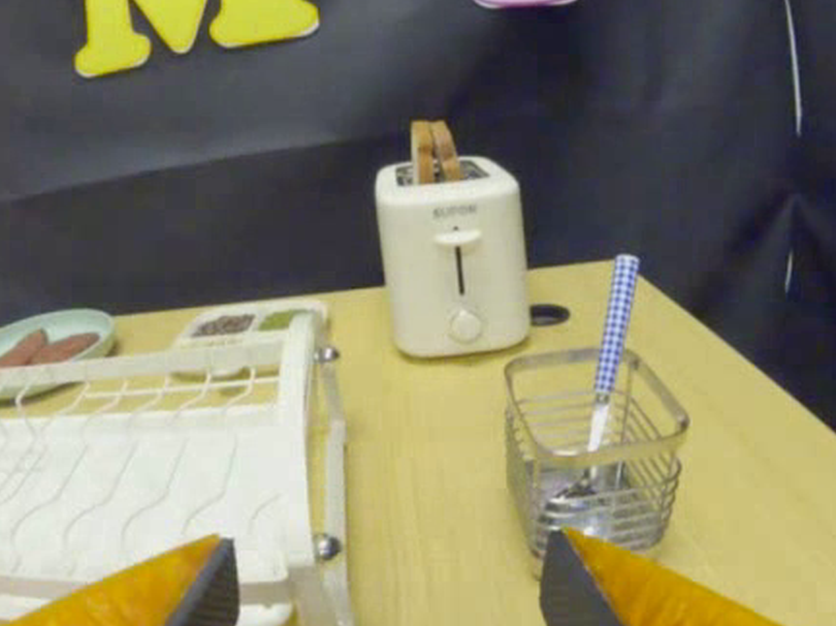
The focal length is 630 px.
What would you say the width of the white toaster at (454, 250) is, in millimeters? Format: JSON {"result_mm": 118}
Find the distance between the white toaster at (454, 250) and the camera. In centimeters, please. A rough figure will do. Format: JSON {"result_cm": 50}
